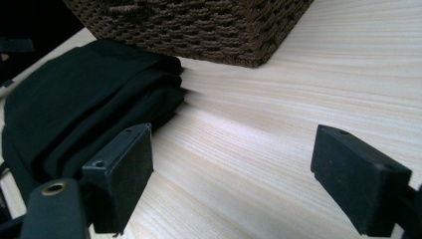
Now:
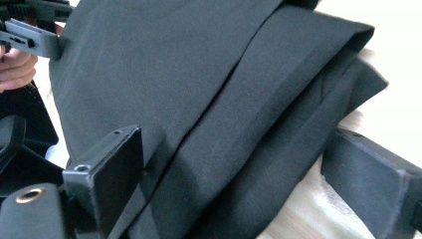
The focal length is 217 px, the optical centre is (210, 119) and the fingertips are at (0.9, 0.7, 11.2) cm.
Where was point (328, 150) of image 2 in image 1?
[159, 118]
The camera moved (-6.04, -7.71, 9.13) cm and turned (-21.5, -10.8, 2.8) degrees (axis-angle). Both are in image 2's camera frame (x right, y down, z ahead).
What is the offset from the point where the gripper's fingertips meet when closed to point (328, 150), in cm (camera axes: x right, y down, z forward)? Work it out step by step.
Match in image 1: (159, 118)
Lens distortion: small
Corrected for the turn = (159, 118) rotated by (21.5, 10.8, -2.8) degrees = (197, 35)
Shift in x = 197 - 328 = -131 px
Pixels from centre = 197 - 210 = -13 px
Depth = (focal length × move right - pixels from centre × move ahead) / shift = (217 × (-6.04) - (-13) × 9.13) / (-131) = (-1310.68 - (-118.69)) / (-131) = -1191.99 / (-131) = 9.1 cm
Right of the camera = (x - centre x) × depth / focal length = (328 - 210) × 9.1 / 217 = 4.9 cm
Down from the camera = (y - centre y) × depth / focal length = (150 - 119) × 9.1 / 217 = 1.3 cm
Offset = (right, down, depth) - fingertips = (4.9, 1.3, 9.1) - (0.9, 0.7, 11.2) = (4.0, 0.6, -2.1) cm
Is that point where the fingertips would close? maybe
